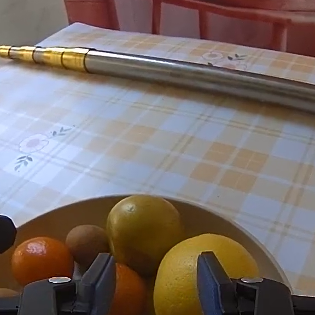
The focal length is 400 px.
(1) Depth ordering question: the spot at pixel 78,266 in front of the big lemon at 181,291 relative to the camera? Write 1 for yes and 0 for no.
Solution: 0
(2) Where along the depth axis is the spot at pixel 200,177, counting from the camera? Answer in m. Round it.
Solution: 0.32
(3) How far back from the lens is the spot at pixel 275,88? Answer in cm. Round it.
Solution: 37
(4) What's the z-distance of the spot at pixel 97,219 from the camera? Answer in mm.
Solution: 266
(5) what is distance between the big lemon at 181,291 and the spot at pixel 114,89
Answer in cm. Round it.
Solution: 30
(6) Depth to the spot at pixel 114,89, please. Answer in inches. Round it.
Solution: 18
